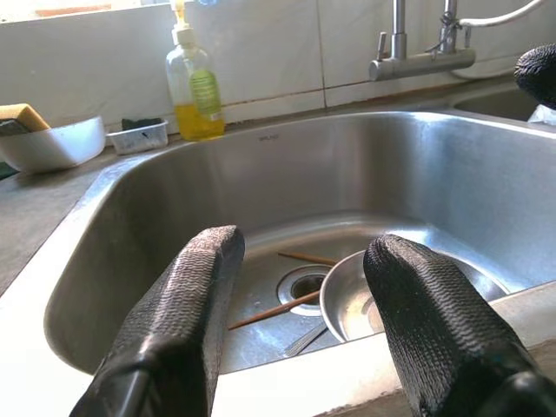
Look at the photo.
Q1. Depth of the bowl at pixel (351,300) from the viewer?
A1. 14.6 inches

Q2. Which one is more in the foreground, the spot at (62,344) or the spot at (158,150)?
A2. The spot at (62,344)

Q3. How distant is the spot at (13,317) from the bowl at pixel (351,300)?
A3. 11.3 inches

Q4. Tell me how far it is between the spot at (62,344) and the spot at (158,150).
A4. 14.0 inches

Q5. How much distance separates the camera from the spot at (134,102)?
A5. 21.4 inches

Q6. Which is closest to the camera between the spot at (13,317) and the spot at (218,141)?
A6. The spot at (13,317)

